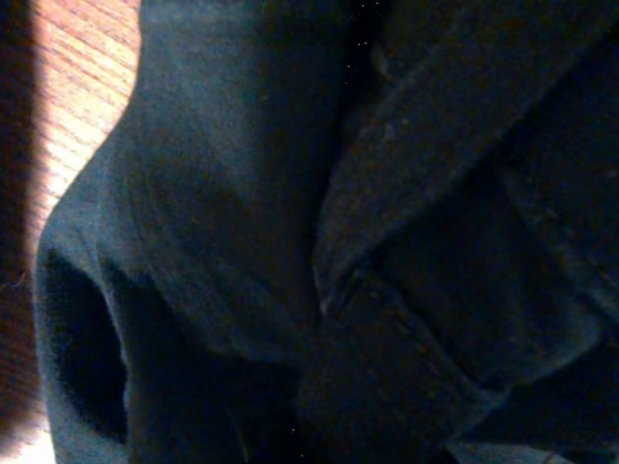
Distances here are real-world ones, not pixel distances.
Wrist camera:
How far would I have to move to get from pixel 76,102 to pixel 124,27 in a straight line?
about 0.8 in
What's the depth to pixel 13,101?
about 3.7 in
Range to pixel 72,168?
about 3.9 in
